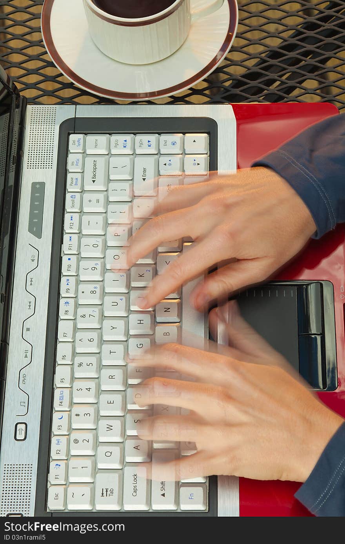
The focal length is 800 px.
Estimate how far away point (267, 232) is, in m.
0.645
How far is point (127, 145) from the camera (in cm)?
65.6
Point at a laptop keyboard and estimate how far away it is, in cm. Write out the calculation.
Pixel: (115, 326)
Endpoints: (107, 508), (124, 136)
Apparent span = √((124 - 107)² + (508 - 136)²) = 372 px
Physical span ≈ 28.7 cm
Depth = focal length · physical span / apparent span = 800 · 28.7 / 372 = 61.7 cm
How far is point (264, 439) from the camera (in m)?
0.602
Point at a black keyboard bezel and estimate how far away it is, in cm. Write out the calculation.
Pixel: (54, 288)
Endpoints: (68, 517), (114, 119)
Apparent span = √((114 - 68)² + (517 - 119)²) = 401 px
Physical span ≈ 32.1 cm
Depth = focal length · physical span / apparent span = 800 · 32.1 / 401 = 64.0 cm
